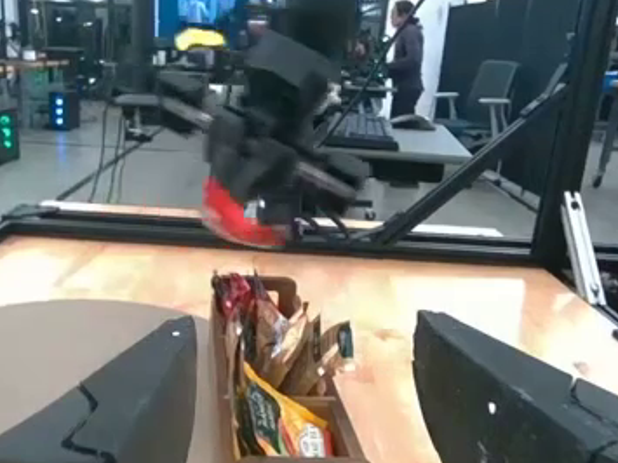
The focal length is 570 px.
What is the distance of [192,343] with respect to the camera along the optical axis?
9.4cm

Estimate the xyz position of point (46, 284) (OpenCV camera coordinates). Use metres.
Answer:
(-0.289, 0.059, 0.593)

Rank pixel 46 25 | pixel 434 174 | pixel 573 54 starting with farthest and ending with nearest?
pixel 46 25, pixel 434 174, pixel 573 54

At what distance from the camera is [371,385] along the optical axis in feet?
1.546

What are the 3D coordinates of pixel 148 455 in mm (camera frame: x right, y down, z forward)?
(-21, 29, 71)

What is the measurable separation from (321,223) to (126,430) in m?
0.766

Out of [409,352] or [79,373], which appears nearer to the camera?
[79,373]

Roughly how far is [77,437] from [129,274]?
2.006 ft

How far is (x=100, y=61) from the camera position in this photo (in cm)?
455.6

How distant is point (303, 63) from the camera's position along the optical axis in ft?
1.335

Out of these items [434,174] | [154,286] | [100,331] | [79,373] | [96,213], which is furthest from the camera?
[434,174]

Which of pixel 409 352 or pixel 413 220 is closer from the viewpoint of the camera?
pixel 409 352

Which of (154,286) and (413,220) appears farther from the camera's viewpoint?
(413,220)

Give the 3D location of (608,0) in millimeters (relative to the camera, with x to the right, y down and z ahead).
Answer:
(344, -267, 687)

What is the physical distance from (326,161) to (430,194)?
0.355m

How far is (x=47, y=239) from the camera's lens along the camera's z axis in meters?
0.725

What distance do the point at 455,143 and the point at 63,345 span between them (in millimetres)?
1099

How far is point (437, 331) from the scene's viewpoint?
9.7 cm

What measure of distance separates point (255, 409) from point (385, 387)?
0.654 ft

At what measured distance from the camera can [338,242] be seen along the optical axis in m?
0.764

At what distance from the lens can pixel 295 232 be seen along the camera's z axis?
2.501 feet

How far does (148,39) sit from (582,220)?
0.923 meters

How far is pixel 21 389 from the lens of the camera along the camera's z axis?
16.20 inches
